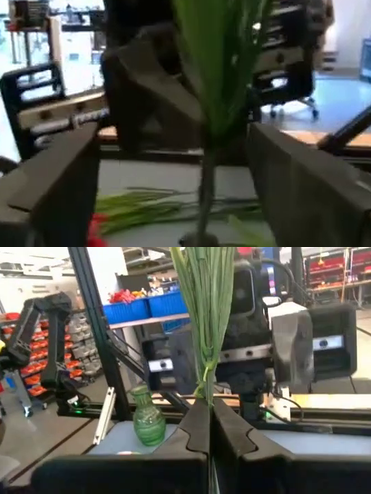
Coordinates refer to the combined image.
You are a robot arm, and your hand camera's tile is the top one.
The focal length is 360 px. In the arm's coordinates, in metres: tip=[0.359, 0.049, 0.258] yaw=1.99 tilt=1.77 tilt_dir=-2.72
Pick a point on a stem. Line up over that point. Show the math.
Stem: pixel (210, 64)
Going straight down, the gripper lands at: (173, 140)
Error right in the picture ~ 0.012 m
Error up in the picture ~ 0.011 m
Picture right, in the arm's axes = (cos(yaw), sin(yaw)) = (cos(1.99), sin(1.99)) = (-0.407, 0.913)
Picture up, in the arm's axes = (-sin(yaw), cos(yaw)) = (-0.913, -0.407)
Move = error right * picture right + error up * picture up = 0.012 * (-0.407, 0.913) + 0.011 * (-0.913, -0.407) = (-0.015, 0.006) m
New position = tip + move = (0.359, 0.049) + (-0.015, 0.006) = (0.344, 0.055) m
Length of the move = sqrt((-0.015)**2 + 0.006**2) = 0.016 m
Lined up to begin with (within 0.02 m)? 0.016 < 0.02, so yes
